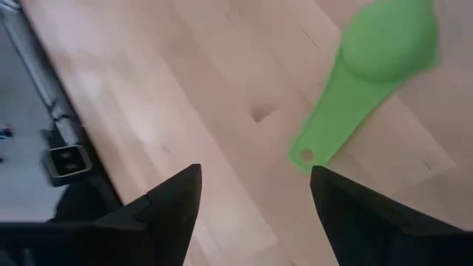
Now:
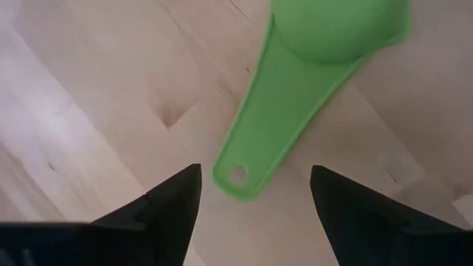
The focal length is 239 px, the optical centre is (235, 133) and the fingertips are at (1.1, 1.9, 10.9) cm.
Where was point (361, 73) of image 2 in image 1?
[403, 90]
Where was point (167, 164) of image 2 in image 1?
[253, 150]
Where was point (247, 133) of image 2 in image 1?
[317, 128]
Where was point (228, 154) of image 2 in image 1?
[301, 141]
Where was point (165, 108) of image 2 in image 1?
[257, 110]
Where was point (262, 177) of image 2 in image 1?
[325, 159]
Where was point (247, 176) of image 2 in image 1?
[314, 157]
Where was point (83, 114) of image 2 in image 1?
[197, 114]
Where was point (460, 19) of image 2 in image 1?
out of view
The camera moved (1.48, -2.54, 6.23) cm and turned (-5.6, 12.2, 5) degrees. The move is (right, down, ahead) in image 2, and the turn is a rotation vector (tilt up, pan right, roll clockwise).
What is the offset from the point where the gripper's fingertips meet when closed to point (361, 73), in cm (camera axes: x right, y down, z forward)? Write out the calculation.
Same point in image 1: (403, 90)
Lens distortion: small, but the shift is too small to rely on once the turn is undone
Depth by eye ≈ 10.7 cm
Right of the camera = (x - centre x) * depth / focal length = (361 - 235) * 10.7 / 239 = 5.6 cm
Down from the camera = (y - centre y) * depth / focal length = (73 - 133) * 10.7 / 239 = -2.7 cm
Offset = (right, down, depth) - fingertips = (5.6, -2.7, 10.7) - (1.1, 1.9, 10.9) = (4.5, -4.6, -0.2) cm
Is that point where the fingertips would close? no
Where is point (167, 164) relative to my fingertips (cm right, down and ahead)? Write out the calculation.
Same point in image 1: (253, 150)
Lens distortion: small
With the camera's turn undone = (253, 150) rotated by (5.6, -12.2, -5) degrees = (202, 127)
Shift in y = 127 - 164 = -37 px
Pixels from centre = 127 - 133 = -6 px
Depth = (focal length * move down - pixels from centre * move ahead) / shift = (239 * (-2.54) - (-6) * 6.23) / (-37) = (-607.06 - (-37.38)) / (-37) = -569.68 / (-37) = 15.4 cm
Right of the camera = (x - centre x) * depth / focal length = (167 - 235) * 15.4 / 239 = -4.4 cm
Down from the camera = (y - centre y) * depth / focal length = (164 - 133) * 15.4 / 239 = 2.0 cm
Offset = (right, down, depth) - fingertips = (-4.4, 2.0, 15.4) - (1.1, 1.9, 10.9) = (-5.5, 0.1, 4.5) cm
Is that point where the fingertips would close? no
